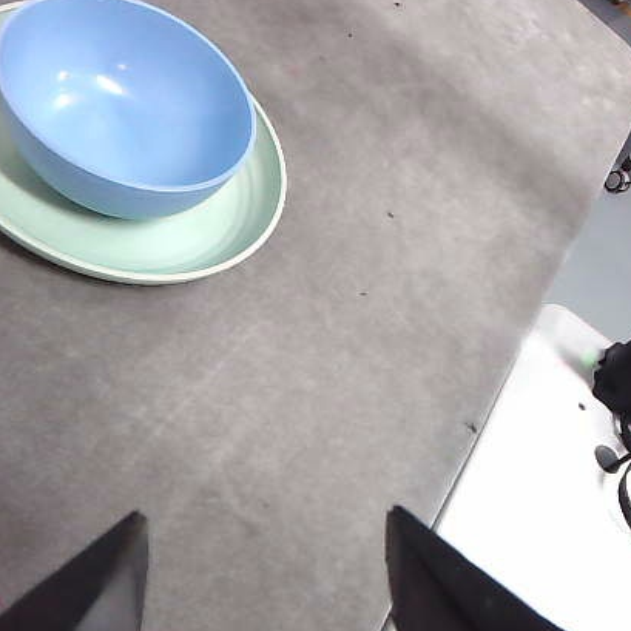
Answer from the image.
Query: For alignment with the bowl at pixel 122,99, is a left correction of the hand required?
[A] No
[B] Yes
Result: [B]
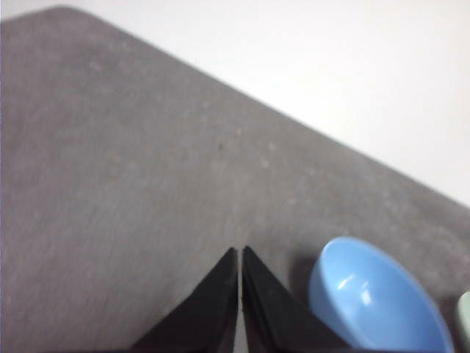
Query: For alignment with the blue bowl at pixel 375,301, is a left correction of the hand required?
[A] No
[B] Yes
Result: [A]
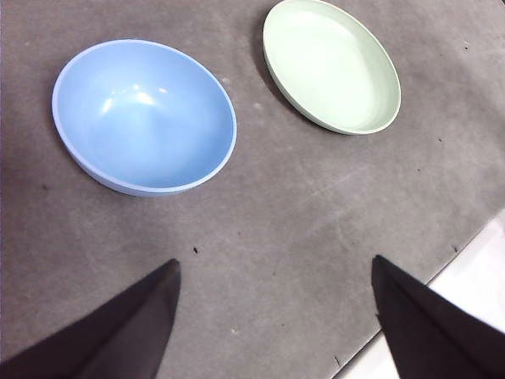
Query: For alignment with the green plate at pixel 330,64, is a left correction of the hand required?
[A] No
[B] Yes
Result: [A]
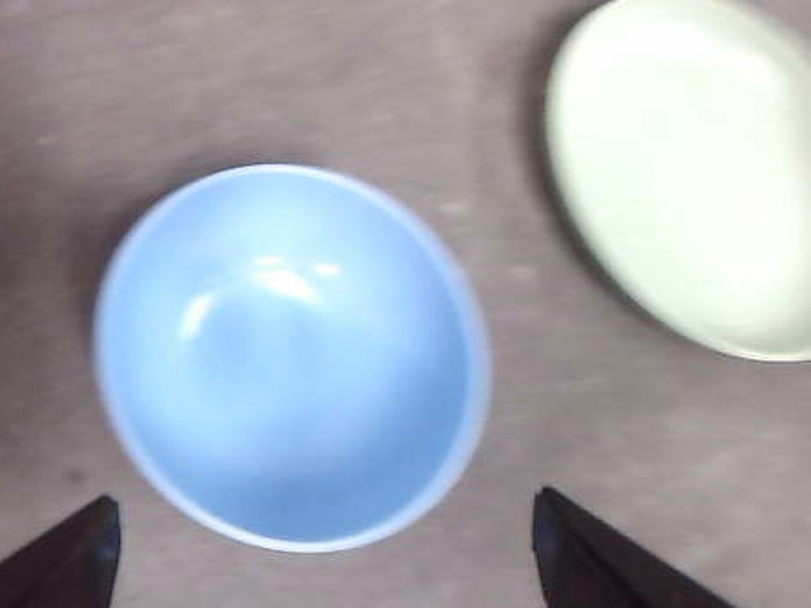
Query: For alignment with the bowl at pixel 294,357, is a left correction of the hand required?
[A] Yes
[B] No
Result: [A]
